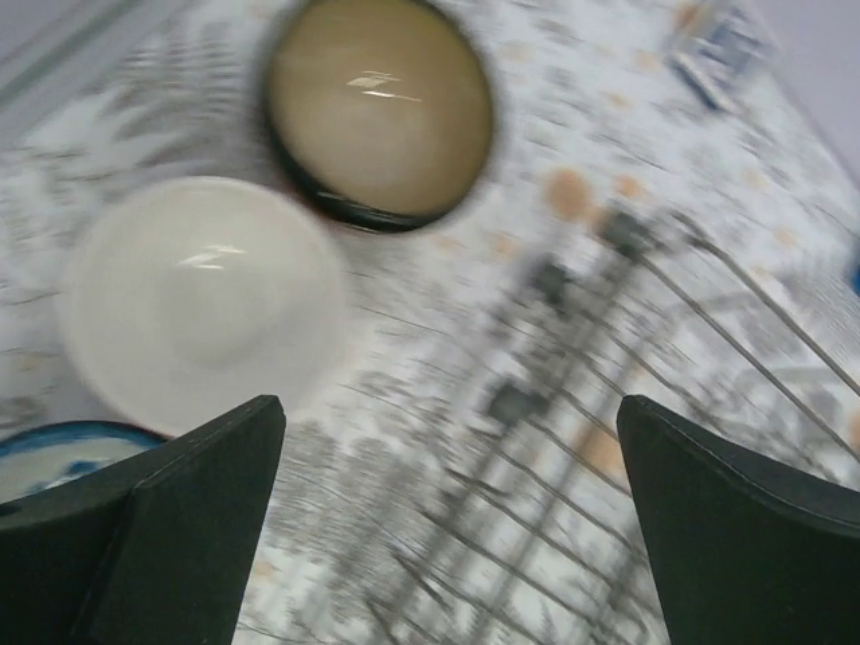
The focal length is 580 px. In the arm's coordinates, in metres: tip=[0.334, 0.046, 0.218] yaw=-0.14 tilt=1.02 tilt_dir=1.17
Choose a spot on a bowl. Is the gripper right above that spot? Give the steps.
Bowl: at (204, 301)
Where the gripper would land: (321, 391)
Offset right in the image ≈ -0.066 m
Offset up in the image ≈ 0.047 m
Image right, in the arm's axes = (cos(yaw), sin(yaw)) = (cos(-0.14), sin(-0.14)) = (0.990, -0.140)
Image up, in the arm's axes = (-sin(yaw), cos(yaw)) = (0.140, 0.990)
Move = offset right × image right + offset up × image up = -0.066 × (0.990, -0.140) + 0.047 × (0.140, 0.990) = (-0.059, 0.056) m
New position = tip + move = (0.334, 0.046) + (-0.059, 0.056) = (0.275, 0.102) m
Length of the move = √((-0.059)² + 0.056²) = 0.081 m
Lined up (within 0.02 m)? 0.081 ≥ 0.02, so no
